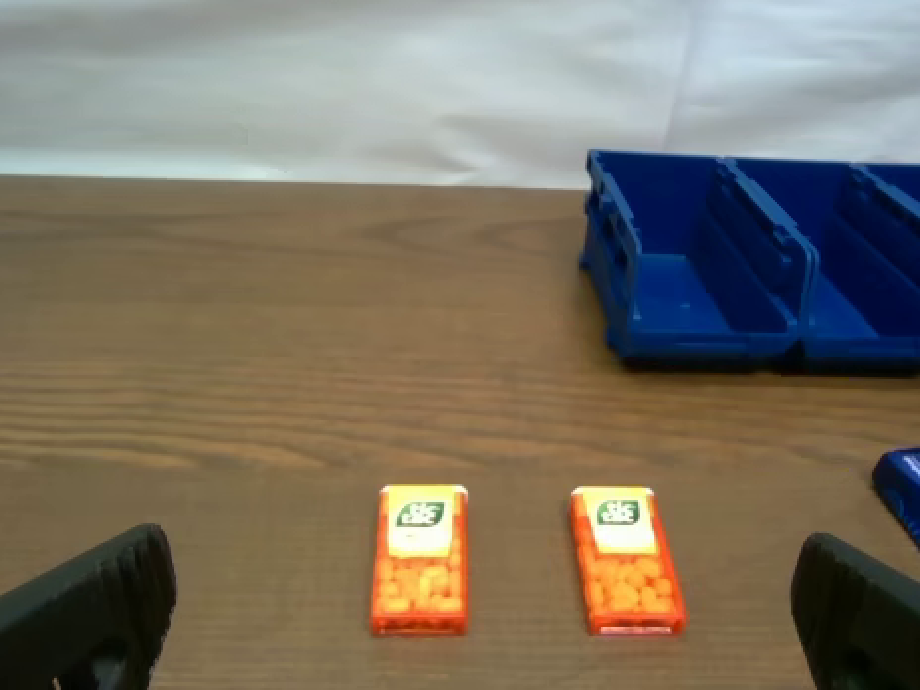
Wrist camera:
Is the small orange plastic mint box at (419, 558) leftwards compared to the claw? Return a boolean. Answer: True
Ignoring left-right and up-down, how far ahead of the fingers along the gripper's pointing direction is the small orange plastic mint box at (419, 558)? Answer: About 117 millimetres.
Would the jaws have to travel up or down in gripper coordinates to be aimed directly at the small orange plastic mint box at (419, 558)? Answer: Down.
